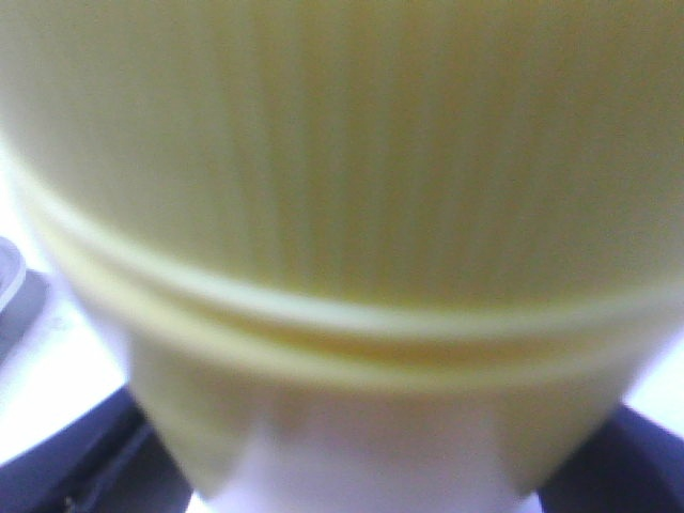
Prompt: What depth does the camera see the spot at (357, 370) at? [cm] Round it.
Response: 9 cm.

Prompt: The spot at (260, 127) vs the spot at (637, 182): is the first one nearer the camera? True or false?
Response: True.

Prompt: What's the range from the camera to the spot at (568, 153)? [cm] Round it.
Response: 10 cm.

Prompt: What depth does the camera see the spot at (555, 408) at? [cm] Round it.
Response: 9 cm.

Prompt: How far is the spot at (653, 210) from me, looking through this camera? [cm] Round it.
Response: 12 cm.

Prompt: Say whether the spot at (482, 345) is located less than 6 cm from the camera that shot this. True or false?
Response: False.

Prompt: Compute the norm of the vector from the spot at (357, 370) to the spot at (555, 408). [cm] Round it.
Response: 4 cm.

